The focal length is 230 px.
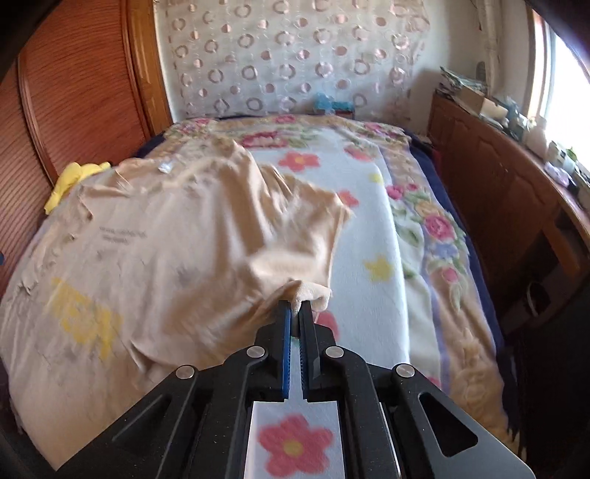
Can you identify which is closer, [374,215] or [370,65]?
[374,215]

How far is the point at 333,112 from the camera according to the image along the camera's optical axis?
145.7cm

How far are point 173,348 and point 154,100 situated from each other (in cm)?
228.8

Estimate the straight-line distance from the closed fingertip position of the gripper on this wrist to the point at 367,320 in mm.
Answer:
55

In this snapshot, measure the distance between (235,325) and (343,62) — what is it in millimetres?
1956

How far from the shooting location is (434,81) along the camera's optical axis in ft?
3.909

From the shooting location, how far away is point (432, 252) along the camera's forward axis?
52.0 cm

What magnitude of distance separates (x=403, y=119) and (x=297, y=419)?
2.090 metres

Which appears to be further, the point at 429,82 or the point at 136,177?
the point at 429,82

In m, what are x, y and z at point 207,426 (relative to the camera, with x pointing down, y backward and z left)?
(0.046, -0.043, 0.023)

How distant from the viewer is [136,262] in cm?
18.8

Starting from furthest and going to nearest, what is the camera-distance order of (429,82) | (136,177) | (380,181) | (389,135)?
(429,82) > (389,135) > (136,177) > (380,181)

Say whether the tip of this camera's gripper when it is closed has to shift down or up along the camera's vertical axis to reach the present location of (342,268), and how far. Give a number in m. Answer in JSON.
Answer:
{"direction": "up", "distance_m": 0.023}

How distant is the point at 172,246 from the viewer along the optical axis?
0.653 ft

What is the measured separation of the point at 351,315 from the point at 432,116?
2058 millimetres

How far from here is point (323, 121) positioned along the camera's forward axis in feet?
3.615

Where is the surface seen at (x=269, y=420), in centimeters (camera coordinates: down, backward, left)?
(10.0, -10.7, 1.4)

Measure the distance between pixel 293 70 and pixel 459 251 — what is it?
5.802ft

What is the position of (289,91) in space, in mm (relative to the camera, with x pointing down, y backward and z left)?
(-1325, -1557, 29)

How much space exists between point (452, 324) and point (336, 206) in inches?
15.78

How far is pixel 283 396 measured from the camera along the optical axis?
0.209 ft

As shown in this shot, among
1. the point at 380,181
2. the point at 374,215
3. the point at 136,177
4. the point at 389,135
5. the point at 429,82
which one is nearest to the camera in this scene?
the point at 374,215

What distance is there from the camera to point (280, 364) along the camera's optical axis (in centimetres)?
7.3

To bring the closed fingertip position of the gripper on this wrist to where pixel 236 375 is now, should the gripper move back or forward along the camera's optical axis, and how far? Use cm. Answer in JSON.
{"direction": "back", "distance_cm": 6.3}

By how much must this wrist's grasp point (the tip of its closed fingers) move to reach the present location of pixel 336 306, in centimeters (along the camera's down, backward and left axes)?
(0.2, -2.6, -2.9)

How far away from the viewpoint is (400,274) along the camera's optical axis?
0.171 meters
